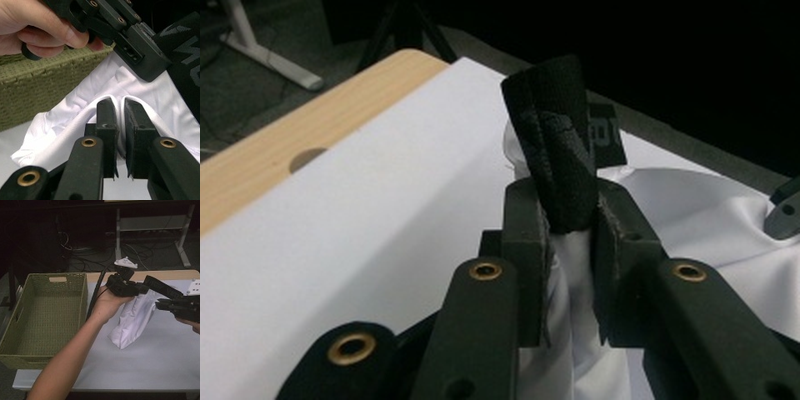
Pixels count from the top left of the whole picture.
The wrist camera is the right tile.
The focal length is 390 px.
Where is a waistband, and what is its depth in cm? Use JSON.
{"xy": [556, 139], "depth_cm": 8.9}
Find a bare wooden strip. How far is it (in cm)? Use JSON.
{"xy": [265, 158], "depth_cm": 40.5}
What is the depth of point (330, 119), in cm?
45.7
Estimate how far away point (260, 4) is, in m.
1.800
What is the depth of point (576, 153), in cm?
9.0
